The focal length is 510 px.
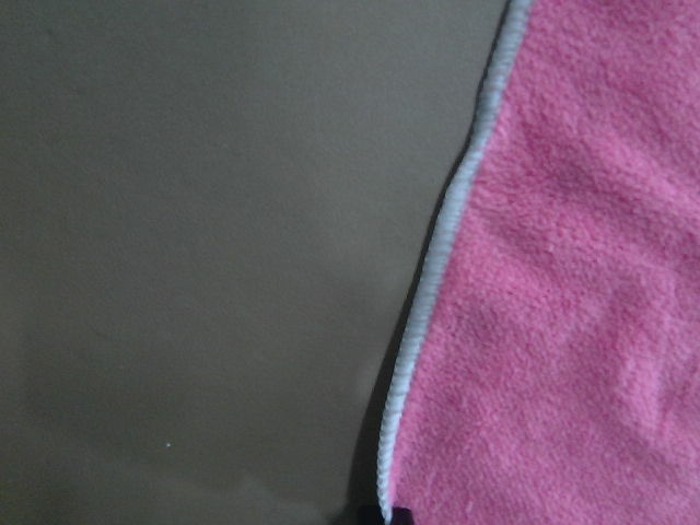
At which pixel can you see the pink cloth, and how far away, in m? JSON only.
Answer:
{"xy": [580, 273], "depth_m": 0.151}

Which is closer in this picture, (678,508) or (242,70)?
(242,70)

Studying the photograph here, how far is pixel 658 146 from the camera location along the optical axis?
14.7 cm

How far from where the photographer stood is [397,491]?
0.158 meters

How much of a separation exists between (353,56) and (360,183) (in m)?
0.035

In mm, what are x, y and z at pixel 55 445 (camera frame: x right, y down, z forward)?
(-88, 54, 151)

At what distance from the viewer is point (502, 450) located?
156 millimetres

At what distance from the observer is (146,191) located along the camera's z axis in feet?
0.471

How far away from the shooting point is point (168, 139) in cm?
14.2

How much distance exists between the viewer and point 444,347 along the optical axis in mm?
153

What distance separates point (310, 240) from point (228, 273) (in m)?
0.026

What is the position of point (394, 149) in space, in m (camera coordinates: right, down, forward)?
(0.013, -0.033, 0.146)

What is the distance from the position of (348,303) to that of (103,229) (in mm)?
73

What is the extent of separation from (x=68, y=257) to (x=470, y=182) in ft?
0.385

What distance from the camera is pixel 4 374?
0.148 metres

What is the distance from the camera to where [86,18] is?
0.137 meters
